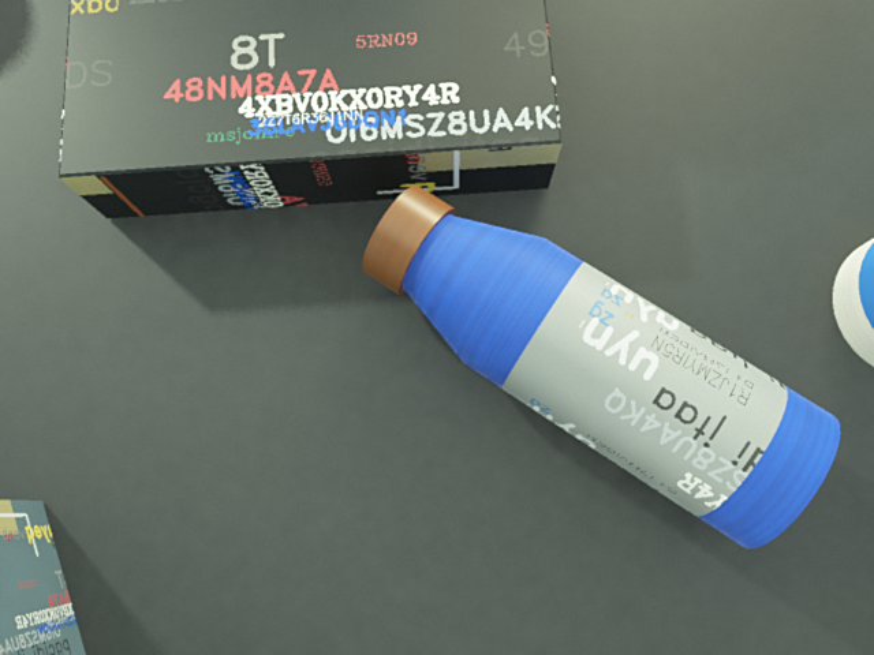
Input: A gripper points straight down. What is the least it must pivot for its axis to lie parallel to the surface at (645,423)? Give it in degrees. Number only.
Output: 55
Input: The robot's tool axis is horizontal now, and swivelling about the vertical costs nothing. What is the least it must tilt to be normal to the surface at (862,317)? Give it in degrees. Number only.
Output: 1
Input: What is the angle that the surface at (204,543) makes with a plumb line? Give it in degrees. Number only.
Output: 90
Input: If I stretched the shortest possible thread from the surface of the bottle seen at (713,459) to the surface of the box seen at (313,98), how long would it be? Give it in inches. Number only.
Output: 0.3
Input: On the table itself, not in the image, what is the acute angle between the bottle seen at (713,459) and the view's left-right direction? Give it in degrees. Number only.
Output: 34
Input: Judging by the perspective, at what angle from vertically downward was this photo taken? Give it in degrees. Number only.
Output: 14
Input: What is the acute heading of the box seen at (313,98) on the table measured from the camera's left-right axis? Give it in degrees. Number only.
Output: 4
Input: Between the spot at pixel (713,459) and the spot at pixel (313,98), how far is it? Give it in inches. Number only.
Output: 5.9
